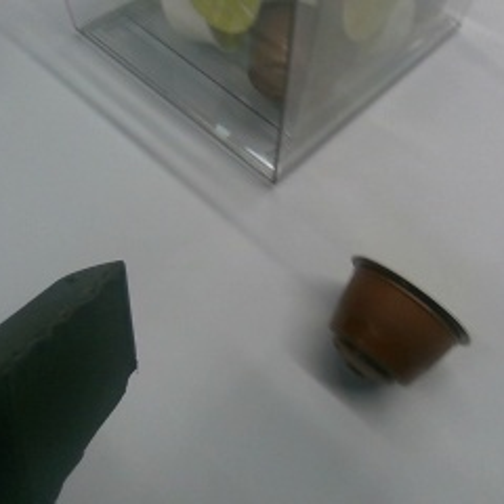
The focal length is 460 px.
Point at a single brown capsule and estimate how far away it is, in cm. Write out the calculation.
Pixel: (397, 320)
Endpoints: (341, 296), (433, 362)
Size in the image = sqrt((433 - 341)^2 + (362 - 296)^2) = 113 px
Actual size ≈ 4.0 cm
Depth = focal length * actual size / size in the image = 460 * 4.0 / 113 = 16.3 cm
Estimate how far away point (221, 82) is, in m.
0.25
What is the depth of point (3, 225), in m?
0.20
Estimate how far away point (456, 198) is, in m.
0.24
